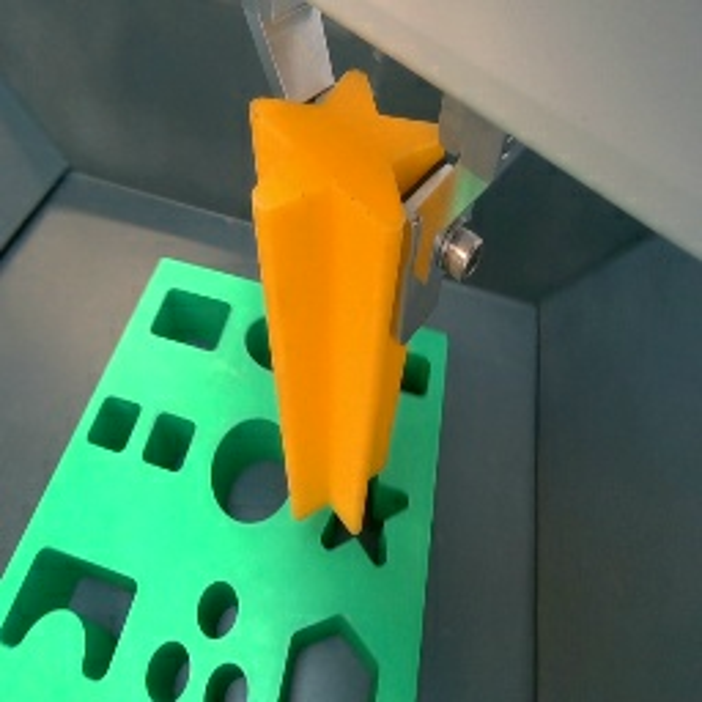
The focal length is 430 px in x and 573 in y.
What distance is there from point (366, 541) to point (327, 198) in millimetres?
223

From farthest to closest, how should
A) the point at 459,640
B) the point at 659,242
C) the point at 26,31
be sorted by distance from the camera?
the point at 26,31
the point at 659,242
the point at 459,640

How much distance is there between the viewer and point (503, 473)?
32.6 cm

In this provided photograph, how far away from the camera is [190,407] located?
284 millimetres

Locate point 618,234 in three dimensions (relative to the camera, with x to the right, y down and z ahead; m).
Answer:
(0.222, -0.071, 0.342)

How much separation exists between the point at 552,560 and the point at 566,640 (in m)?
0.038

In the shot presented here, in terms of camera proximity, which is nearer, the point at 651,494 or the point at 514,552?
the point at 651,494

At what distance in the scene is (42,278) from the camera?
1.288 feet

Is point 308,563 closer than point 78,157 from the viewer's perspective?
Yes

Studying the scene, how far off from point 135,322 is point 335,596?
204 mm

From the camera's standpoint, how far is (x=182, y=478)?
0.862 ft

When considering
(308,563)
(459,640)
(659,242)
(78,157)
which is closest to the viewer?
(308,563)

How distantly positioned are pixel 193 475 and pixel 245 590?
0.063 m

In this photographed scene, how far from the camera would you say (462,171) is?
0.115 m

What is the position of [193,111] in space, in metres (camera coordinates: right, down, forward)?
(-0.136, -0.164, 0.387)

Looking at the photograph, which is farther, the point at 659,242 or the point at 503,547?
the point at 659,242

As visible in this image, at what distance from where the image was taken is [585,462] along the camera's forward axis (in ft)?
0.972

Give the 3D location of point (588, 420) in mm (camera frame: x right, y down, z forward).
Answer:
(178, 38, 308)

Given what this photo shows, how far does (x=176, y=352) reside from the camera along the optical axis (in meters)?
0.303

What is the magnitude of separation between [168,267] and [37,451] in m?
0.142

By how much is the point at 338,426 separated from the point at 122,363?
7.66 inches

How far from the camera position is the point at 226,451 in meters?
0.284

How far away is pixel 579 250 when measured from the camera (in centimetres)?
35.8
